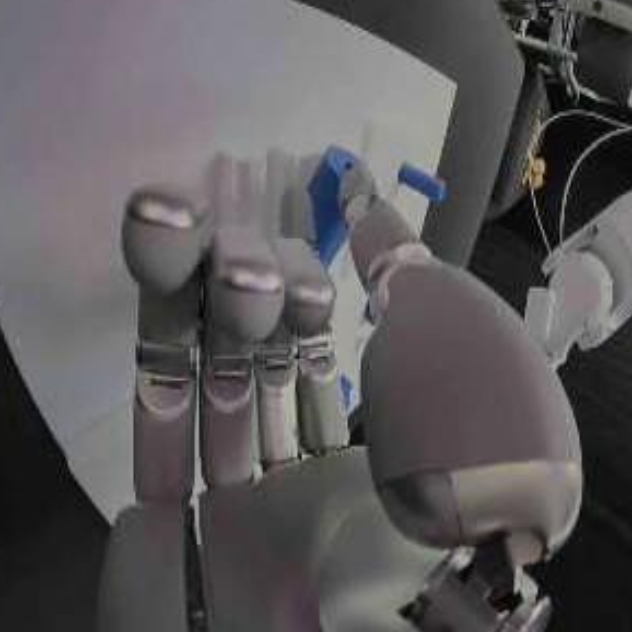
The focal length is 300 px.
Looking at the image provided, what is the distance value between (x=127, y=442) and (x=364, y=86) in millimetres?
244

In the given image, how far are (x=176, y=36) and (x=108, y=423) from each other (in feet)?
0.532

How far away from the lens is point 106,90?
0.272 ft

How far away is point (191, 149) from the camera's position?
0.120m

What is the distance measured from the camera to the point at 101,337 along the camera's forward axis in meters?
0.125

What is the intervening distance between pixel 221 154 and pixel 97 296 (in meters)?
0.081

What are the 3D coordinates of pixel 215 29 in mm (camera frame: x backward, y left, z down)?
(-100, 47, -98)

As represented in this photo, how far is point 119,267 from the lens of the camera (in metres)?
0.120

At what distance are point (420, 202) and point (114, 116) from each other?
30.6 centimetres

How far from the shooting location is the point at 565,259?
267 mm

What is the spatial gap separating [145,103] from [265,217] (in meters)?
0.084

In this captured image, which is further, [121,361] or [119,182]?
[121,361]

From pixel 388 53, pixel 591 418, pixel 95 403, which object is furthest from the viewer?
pixel 591 418

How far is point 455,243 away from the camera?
0.516m

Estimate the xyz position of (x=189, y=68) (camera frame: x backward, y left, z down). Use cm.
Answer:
(-10.2, 5.6, -8.2)

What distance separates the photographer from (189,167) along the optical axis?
0.405 ft

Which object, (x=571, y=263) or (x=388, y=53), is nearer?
(x=388, y=53)

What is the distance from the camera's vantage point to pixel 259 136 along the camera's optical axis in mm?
141

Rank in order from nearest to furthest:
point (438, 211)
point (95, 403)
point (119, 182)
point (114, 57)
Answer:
point (114, 57) → point (119, 182) → point (95, 403) → point (438, 211)

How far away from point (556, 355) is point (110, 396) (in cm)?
41.7

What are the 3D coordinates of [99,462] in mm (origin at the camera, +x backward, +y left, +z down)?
(-148, 134, 74)

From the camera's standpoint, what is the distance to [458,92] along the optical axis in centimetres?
28.1
